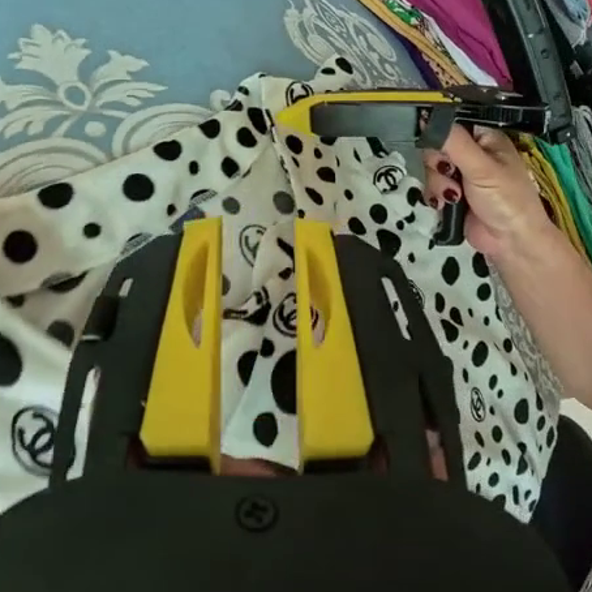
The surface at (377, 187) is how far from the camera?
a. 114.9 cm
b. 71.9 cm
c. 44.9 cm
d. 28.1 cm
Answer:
c
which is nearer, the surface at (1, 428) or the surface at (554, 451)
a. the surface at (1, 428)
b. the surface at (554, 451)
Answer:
a
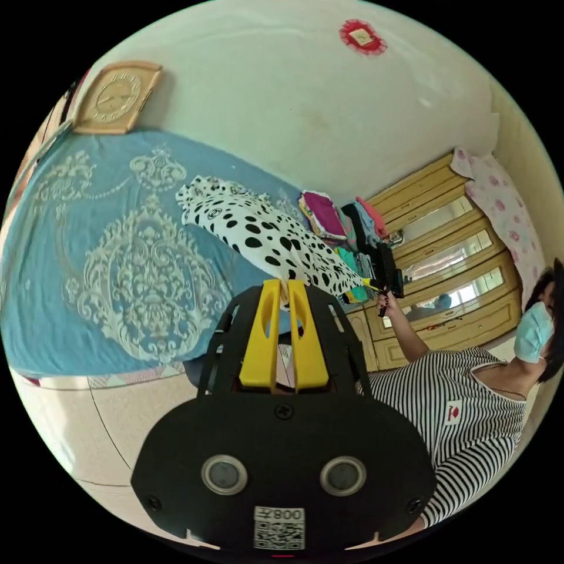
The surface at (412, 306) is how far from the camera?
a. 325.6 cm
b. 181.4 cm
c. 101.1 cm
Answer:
b
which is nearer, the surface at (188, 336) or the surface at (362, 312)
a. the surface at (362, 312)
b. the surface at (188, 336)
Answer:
b
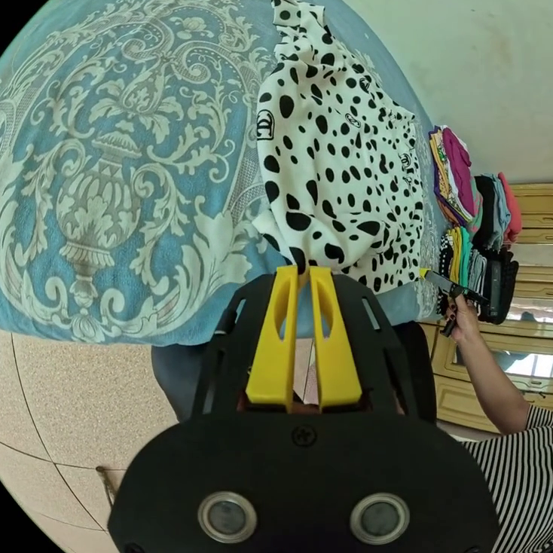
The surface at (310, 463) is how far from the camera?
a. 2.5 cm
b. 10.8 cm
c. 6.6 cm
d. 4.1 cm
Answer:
d
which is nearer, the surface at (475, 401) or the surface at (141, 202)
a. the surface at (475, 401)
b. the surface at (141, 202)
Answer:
b
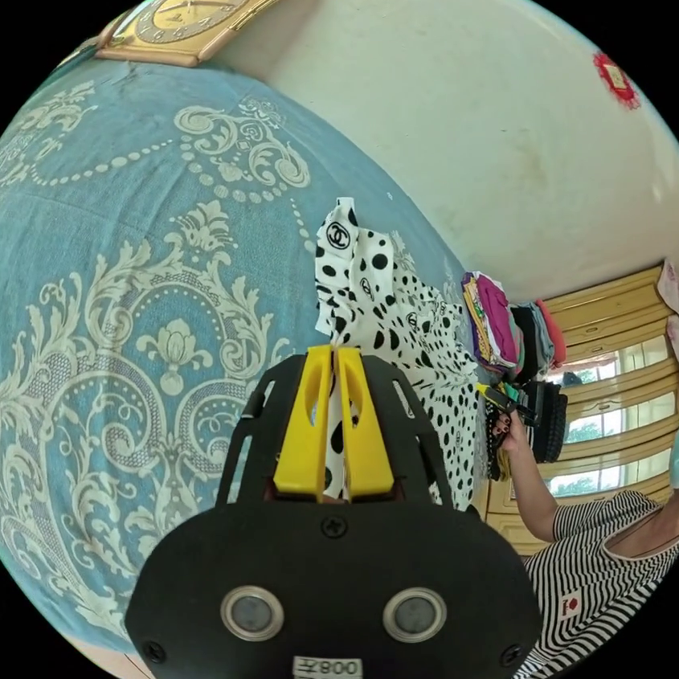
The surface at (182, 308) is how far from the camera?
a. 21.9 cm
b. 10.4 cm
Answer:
a
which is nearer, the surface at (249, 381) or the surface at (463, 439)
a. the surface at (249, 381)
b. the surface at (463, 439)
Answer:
a
